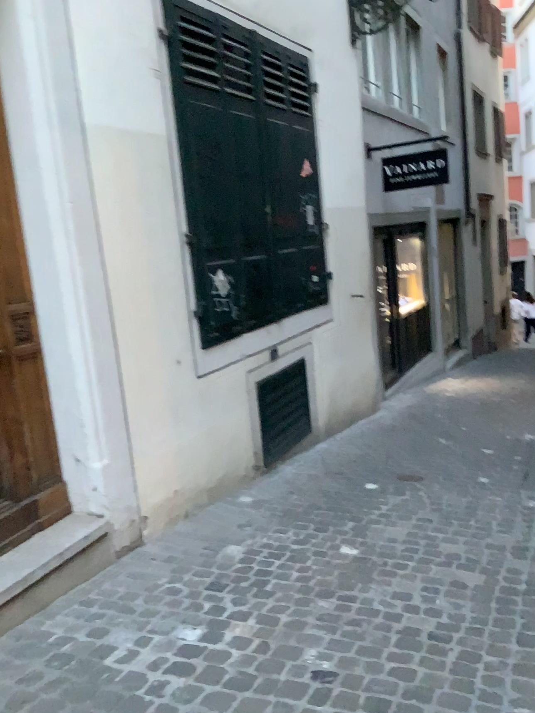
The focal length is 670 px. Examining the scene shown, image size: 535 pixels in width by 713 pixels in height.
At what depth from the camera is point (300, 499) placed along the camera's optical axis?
412cm

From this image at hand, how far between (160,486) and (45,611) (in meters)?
1.00

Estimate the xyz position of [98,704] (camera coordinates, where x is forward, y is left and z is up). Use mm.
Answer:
(2166, 544, -1121)

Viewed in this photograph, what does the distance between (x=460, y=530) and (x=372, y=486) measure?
0.86 metres

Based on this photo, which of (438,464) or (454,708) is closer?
(454,708)

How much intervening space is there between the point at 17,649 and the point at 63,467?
2.98ft

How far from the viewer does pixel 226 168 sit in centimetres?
428

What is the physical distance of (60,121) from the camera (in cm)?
299

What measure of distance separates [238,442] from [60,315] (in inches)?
67.7

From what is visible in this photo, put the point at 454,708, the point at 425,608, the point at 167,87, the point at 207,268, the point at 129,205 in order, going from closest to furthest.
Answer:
the point at 454,708 < the point at 425,608 < the point at 129,205 < the point at 167,87 < the point at 207,268

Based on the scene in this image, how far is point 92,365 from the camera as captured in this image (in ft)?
10.4

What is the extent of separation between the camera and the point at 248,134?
179 inches

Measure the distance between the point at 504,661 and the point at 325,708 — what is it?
0.67 m

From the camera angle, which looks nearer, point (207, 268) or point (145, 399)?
point (145, 399)

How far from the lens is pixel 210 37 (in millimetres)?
4085

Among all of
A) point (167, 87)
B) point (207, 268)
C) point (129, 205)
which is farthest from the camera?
point (207, 268)

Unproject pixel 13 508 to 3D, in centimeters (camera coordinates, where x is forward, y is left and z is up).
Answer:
(301, 113, -68)

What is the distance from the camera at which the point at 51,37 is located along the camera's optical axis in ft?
9.61

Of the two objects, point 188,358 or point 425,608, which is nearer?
point 425,608

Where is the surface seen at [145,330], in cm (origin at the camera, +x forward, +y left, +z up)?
(353, 64, 14)

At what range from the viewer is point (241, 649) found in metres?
2.43

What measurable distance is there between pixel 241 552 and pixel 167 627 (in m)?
0.75

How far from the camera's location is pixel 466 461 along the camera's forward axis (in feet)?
15.7
